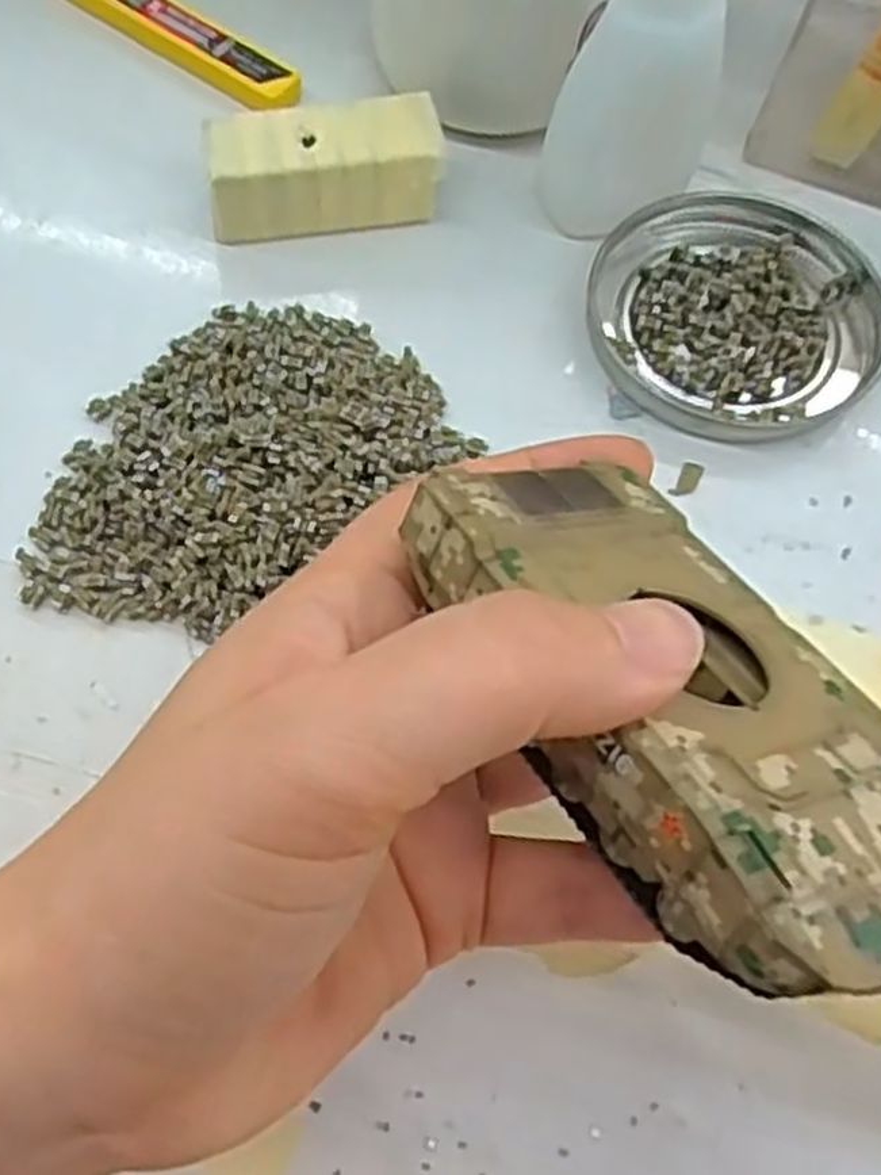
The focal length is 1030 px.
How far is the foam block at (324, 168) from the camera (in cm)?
29.5
